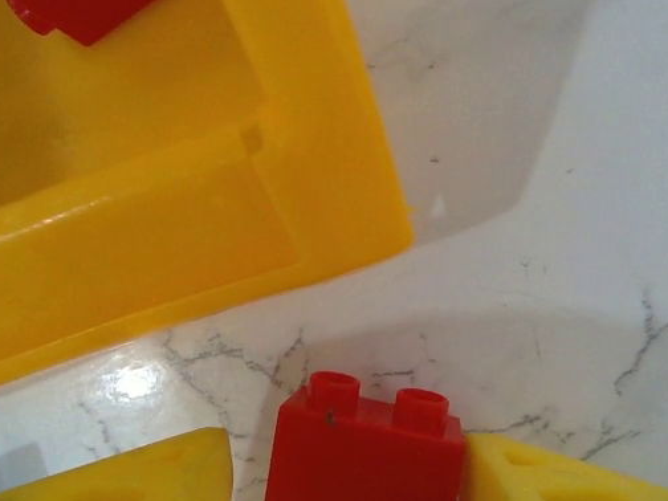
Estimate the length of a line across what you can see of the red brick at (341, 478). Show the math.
Real span ≈ 3.2 cm
Opposite edges: (269, 467), (457, 497)
Apparent span = √((457 - 269)² + (497 - 467)²) = 190 px
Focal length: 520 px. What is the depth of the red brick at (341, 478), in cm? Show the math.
Depth = focal length × real span / apparent span = 520 × 3.2 / 190 = 8.8 cm
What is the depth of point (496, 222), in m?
0.098
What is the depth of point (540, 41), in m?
0.097
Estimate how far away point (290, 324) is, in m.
0.104
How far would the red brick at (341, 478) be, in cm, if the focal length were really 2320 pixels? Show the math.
Depth = focal length × real span / apparent span = 2320 × 3.2 / 190 = 39.1 cm
